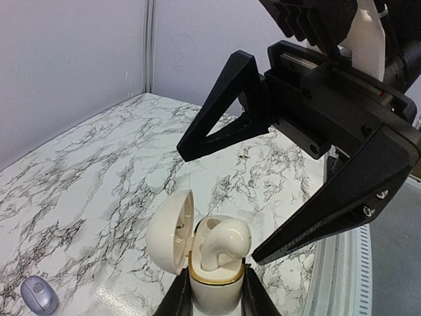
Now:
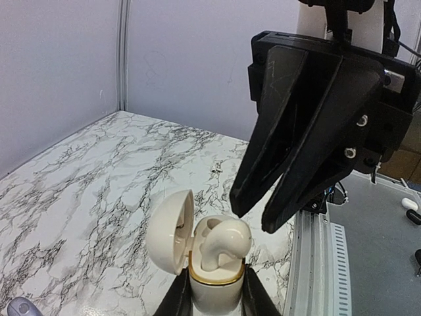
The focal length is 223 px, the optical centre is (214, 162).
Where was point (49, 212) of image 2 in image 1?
[70, 191]
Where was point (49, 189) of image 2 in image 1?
[71, 168]
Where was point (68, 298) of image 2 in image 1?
[85, 279]
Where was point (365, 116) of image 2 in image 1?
moved
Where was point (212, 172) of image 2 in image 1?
[240, 157]
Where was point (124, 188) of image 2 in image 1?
[149, 169]
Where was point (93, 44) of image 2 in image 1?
[120, 25]
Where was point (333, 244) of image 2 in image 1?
[357, 239]
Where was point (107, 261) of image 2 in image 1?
[128, 243]
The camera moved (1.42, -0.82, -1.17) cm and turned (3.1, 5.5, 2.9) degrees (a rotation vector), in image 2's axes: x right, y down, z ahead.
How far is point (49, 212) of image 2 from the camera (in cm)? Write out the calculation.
In image 1: (70, 191)
Lens distortion: too large to triangulate
Depth by eye ≈ 36.2 cm
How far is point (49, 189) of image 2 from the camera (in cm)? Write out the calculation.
In image 1: (71, 168)
Lens distortion: too large to triangulate
Depth by eye ≈ 41.6 cm
